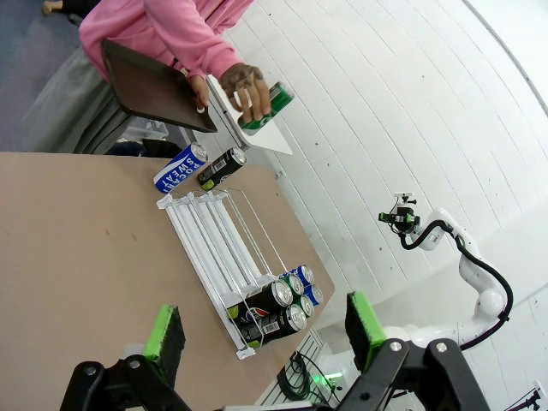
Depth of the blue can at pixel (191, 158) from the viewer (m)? 0.620
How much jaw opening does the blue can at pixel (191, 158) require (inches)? 2.0
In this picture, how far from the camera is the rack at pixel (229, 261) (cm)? 72.6
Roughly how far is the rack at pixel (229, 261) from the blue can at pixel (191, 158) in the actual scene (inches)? 10.3
